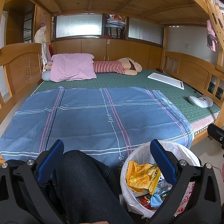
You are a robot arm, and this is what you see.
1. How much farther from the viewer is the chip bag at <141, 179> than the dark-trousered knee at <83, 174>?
2.5in
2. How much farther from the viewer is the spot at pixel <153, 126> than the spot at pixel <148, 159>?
4.8in
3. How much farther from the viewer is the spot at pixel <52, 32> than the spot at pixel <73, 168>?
32.9in
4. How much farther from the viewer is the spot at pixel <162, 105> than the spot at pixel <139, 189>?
16.7in
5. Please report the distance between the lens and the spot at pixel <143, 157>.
13.9in
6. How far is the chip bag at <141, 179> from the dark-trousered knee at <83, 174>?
7.0in
